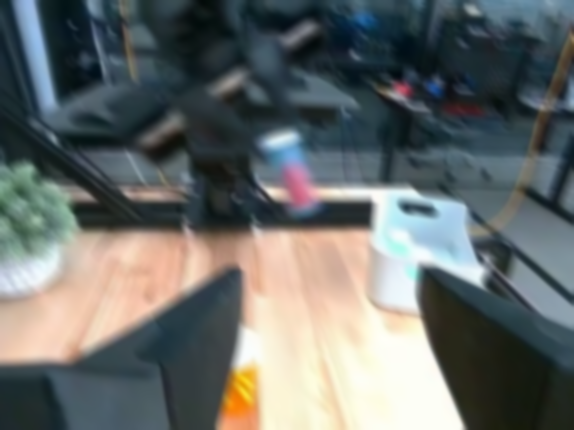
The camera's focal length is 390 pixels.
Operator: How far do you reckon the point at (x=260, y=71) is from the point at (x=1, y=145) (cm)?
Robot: approx. 45cm
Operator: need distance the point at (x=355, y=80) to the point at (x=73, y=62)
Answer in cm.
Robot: approx. 241cm
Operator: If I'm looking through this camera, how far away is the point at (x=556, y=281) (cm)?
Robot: approx. 205cm
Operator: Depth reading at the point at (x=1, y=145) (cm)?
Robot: approx. 55cm
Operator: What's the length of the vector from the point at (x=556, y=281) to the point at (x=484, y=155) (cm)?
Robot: approx. 175cm
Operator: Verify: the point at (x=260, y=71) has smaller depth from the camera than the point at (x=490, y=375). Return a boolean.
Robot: false
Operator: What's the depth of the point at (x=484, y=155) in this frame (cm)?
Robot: approx. 350cm
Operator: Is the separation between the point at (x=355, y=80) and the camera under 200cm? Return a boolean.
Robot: false
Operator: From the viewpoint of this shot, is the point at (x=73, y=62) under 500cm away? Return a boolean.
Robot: true
